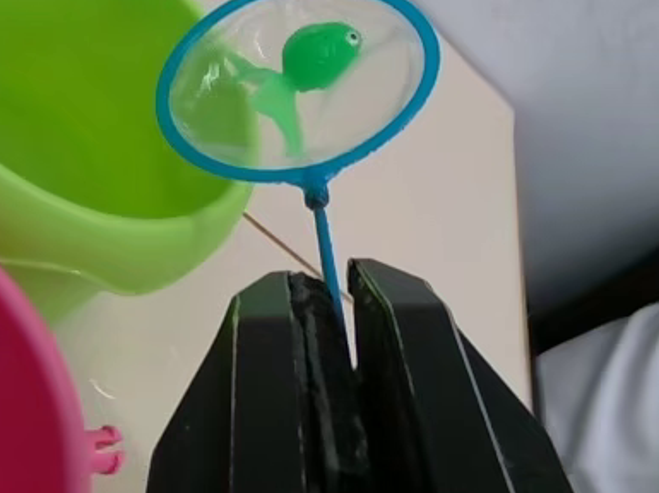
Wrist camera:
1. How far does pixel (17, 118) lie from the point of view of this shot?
23.2 centimetres
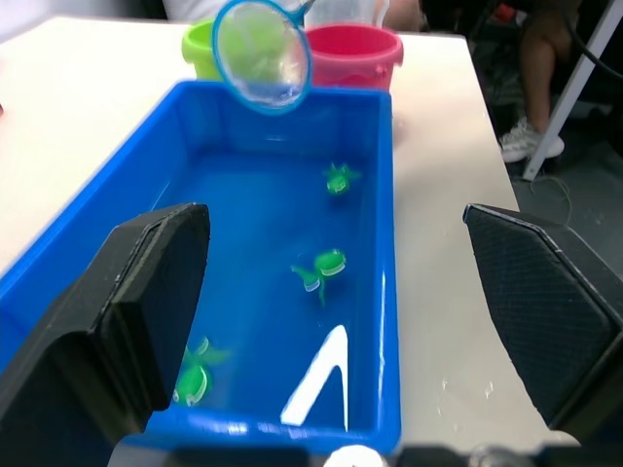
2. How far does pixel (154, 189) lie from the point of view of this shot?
31.3 centimetres
